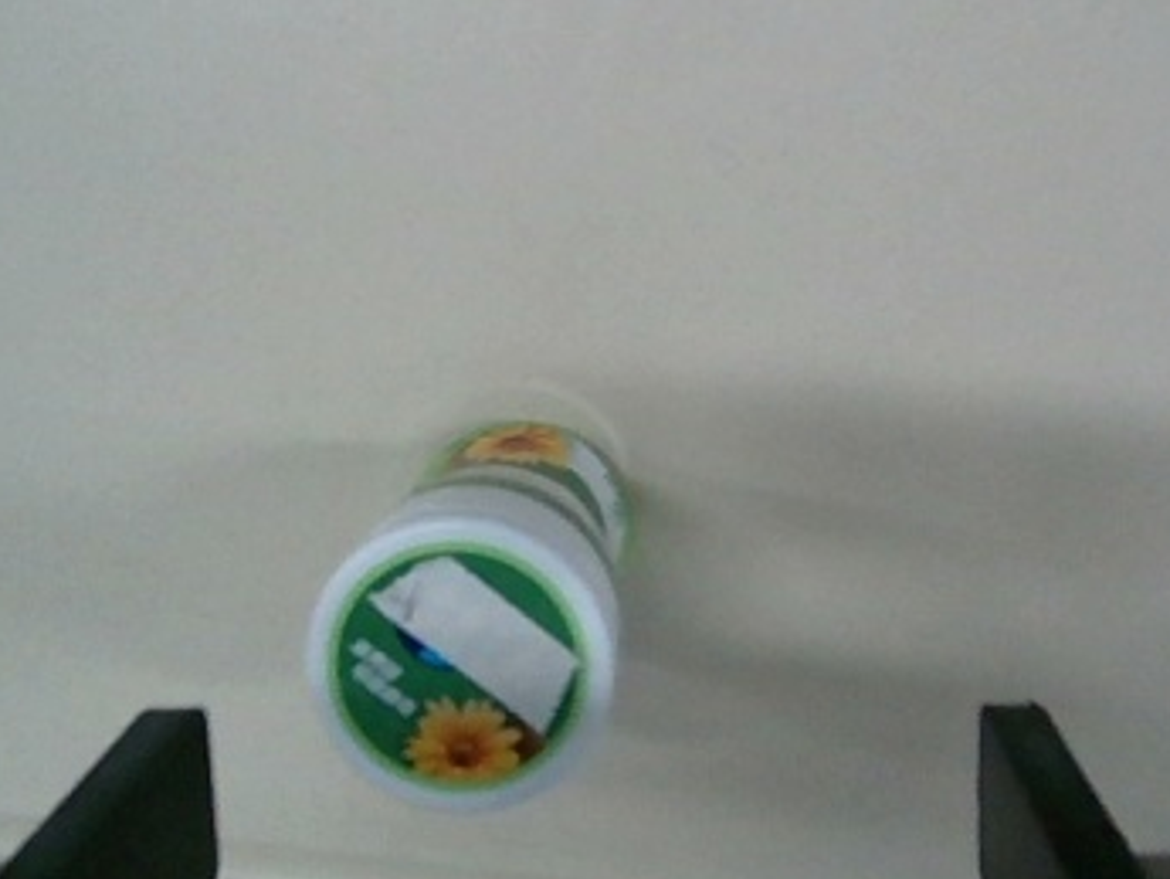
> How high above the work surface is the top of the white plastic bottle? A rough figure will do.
0.10 meters.
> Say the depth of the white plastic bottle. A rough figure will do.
0.21 meters.
